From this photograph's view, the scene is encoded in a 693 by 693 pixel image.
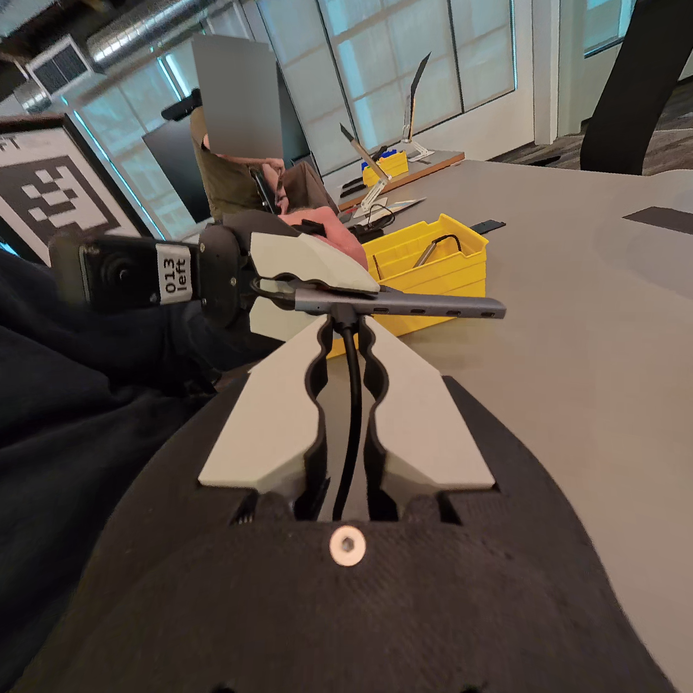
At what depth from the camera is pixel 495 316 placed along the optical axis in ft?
0.531

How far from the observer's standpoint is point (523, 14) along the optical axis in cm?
365.7

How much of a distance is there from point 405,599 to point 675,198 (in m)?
0.749

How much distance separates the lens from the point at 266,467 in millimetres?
66

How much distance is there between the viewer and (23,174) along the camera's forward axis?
0.554 meters

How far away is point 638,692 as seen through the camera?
1.52 inches

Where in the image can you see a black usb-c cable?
(352, 393)

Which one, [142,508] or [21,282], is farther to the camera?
[21,282]

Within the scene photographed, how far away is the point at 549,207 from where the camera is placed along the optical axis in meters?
0.652

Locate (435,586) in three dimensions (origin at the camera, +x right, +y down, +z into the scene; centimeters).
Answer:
(1.4, 3.7, 4.5)

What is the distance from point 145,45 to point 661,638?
549.5 cm

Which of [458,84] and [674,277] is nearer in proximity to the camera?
[674,277]

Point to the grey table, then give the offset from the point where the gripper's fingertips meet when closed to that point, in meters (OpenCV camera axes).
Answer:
(581, 356), offset (0.245, 0.025, 0.151)

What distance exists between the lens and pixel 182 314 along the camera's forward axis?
1.377ft

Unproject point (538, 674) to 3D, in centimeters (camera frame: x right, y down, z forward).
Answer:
(2.5, 4.2, 3.8)

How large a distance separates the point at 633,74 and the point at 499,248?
88.5cm

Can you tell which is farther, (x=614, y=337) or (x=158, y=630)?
(x=614, y=337)

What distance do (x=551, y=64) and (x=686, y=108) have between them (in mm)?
1563

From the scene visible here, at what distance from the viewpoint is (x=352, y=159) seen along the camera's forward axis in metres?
4.570

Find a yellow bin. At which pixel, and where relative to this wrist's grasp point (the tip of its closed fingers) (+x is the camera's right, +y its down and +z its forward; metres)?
(465,277), offset (0.160, -0.079, 0.242)

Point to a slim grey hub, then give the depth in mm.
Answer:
(431,305), 157 mm
